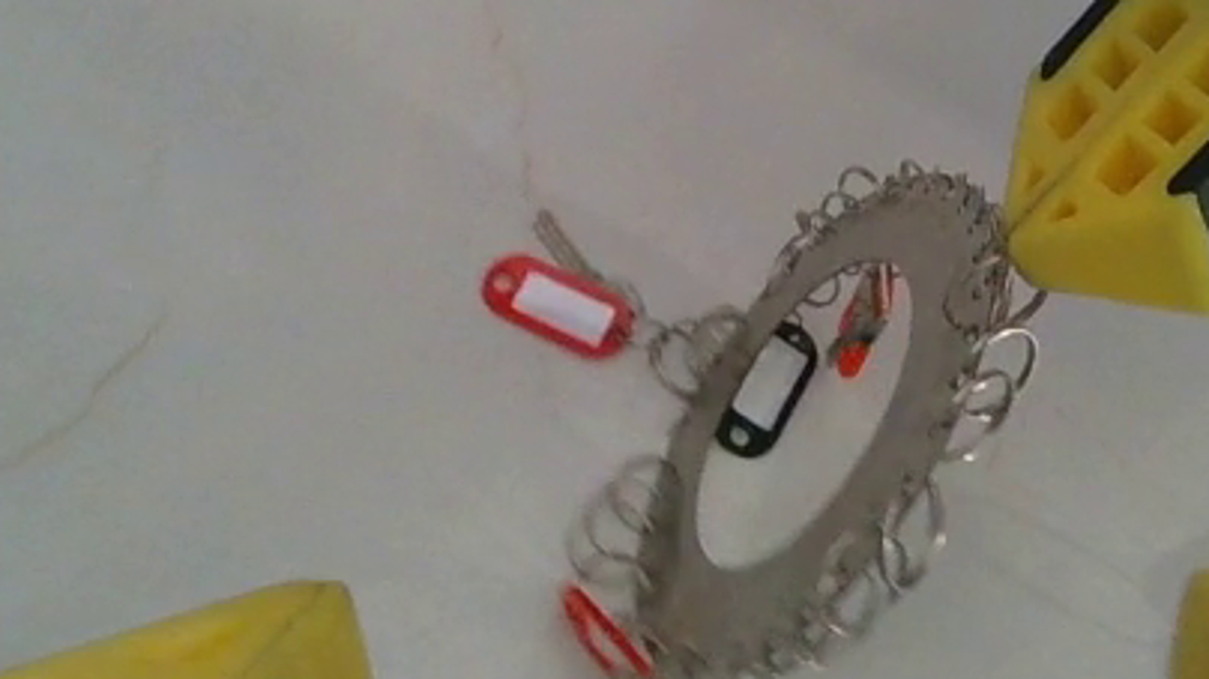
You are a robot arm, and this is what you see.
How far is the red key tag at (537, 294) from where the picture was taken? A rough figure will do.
37 cm
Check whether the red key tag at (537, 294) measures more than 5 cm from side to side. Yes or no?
No
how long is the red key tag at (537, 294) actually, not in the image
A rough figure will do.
5 cm
